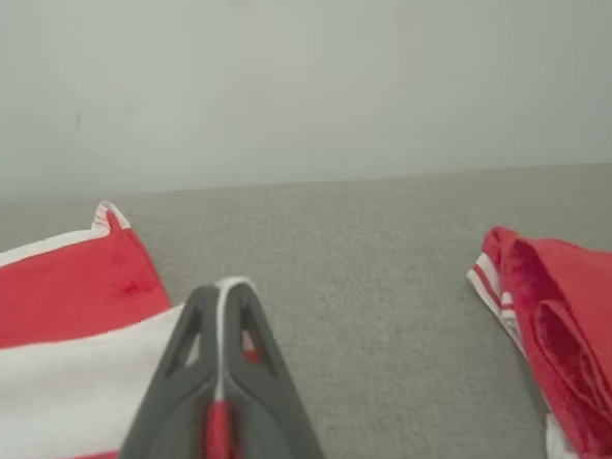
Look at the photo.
Query: Of the point at 408,392 and the point at 367,268, which has the smaller depth? Use a full sentence.
Result: From the camera's viewpoint, the closer of the point at 408,392 and the point at 367,268 is the point at 408,392.
Query: From the camera, how far is the point at 44,317? Use a full sentence.
Result: The point at 44,317 appears at a camera distance of 218 millimetres.
Query: How far from the point at 40,189 is the point at 408,392? Use a full sentence.
Result: A string stretched from the point at 408,392 to the point at 40,189 would measure 450 millimetres.
Query: Distance from the point at 44,317 to the point at 265,134? Use a full sentence.
Result: The distance from the point at 265,134 to the point at 44,317 is 293 millimetres.
Query: 200 millimetres — is the point at 40,189 closer than that to the camera?
Result: nope
Query: Which of the point at 396,440 or the point at 265,134 is the shorter distance from the camera? Use a full sentence.
Result: Between the point at 396,440 and the point at 265,134, the lens is nearest to the point at 396,440.
